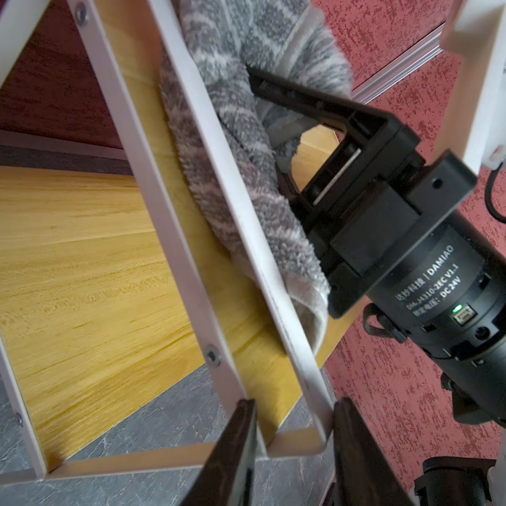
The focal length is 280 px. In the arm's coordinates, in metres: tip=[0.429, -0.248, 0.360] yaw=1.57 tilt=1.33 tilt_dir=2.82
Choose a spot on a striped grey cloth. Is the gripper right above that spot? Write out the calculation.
Striped grey cloth: at (239, 144)
Where the gripper would land: (295, 412)
Gap right in the picture ≈ -0.051 m
Gap up in the picture ≈ 0.072 m
Picture right, in the arm's axes = (cos(yaw), sin(yaw)) = (cos(1.57), sin(1.57)) = (0.001, 1.000)
Picture up, in the arm's axes = (-sin(yaw), cos(yaw)) = (-1.000, 0.001)
Move = gap right × picture right + gap up × picture up = -0.051 × (0.001, 1.000) + 0.072 × (-1.000, 0.001) = (-0.072, -0.051) m
Target = tip + move = (0.429, -0.248) + (-0.072, -0.051) = (0.357, -0.299) m
Distance to move = √((-0.072)² + (-0.051)²) = 0.088 m
Lined up (within 0.02 m)? 0.088 ≥ 0.02, so no
